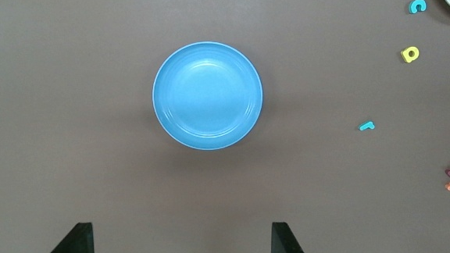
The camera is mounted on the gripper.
> How far are you from the blue plate? Measure from the fingertips. Answer in a sentence.
The gap between the jaw tips and the blue plate is about 40.9 centimeters.
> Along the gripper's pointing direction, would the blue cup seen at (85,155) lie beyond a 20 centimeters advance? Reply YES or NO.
The camera can't see the blue cup from here.
